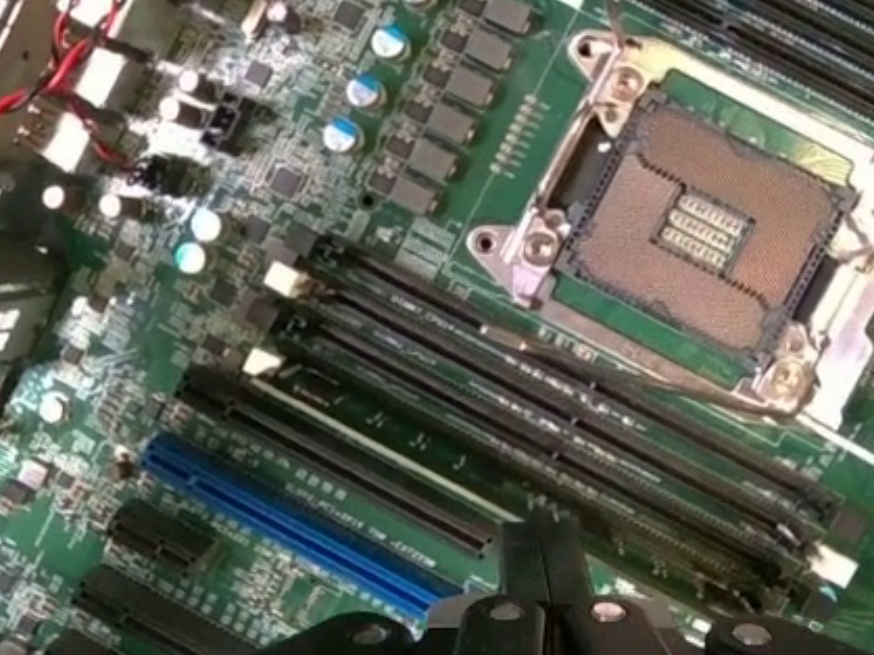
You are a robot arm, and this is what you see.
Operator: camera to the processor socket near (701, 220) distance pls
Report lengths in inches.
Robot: about 8.3 in
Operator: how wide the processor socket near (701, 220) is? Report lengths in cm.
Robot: about 8.7 cm
